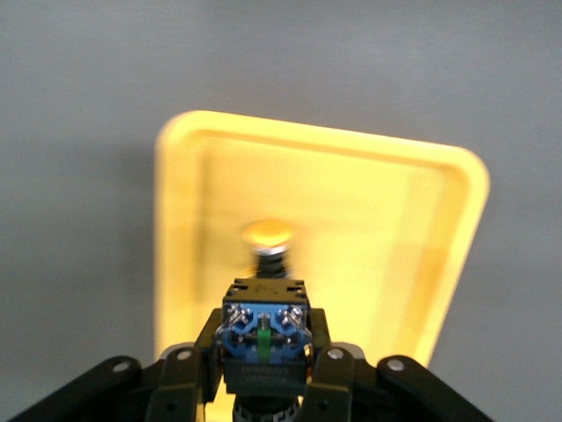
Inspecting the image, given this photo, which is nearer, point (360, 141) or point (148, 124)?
point (360, 141)

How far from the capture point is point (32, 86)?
29.4 cm

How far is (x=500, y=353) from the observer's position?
14.27 inches

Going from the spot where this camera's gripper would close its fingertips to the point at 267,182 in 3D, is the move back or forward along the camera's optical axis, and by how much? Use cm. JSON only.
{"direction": "forward", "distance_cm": 14.5}

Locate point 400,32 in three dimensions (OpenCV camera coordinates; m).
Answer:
(0.093, -0.141, 0.266)

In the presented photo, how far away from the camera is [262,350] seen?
124mm

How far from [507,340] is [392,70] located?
0.303 m

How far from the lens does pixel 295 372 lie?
0.406 feet

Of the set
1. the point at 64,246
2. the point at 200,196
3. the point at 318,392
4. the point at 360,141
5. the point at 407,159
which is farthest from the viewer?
the point at 64,246

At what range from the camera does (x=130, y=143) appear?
306 mm

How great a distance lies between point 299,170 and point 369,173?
0.205ft

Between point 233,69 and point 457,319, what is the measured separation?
0.327m

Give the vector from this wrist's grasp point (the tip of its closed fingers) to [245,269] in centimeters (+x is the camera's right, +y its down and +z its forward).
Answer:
(-2.7, -0.3, 17.6)

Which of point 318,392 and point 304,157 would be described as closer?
point 318,392

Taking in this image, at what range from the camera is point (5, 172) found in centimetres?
32.1

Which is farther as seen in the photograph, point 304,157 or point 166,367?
point 304,157

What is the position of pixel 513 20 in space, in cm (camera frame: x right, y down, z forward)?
(17.7, -14.8, 26.0)

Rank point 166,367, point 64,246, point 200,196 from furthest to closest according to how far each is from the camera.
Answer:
1. point 64,246
2. point 200,196
3. point 166,367

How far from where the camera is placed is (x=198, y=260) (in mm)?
337

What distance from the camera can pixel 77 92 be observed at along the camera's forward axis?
0.963ft

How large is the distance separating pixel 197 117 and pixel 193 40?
67mm

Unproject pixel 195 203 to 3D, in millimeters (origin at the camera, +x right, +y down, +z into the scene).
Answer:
(-81, -8, 311)

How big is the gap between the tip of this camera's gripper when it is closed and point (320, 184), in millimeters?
173

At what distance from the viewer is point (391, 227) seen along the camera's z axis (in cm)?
31.8

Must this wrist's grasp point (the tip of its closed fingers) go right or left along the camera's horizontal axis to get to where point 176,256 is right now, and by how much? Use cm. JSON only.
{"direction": "left", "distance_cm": 8.6}

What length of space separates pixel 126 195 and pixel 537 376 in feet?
1.556

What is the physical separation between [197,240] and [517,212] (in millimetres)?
300
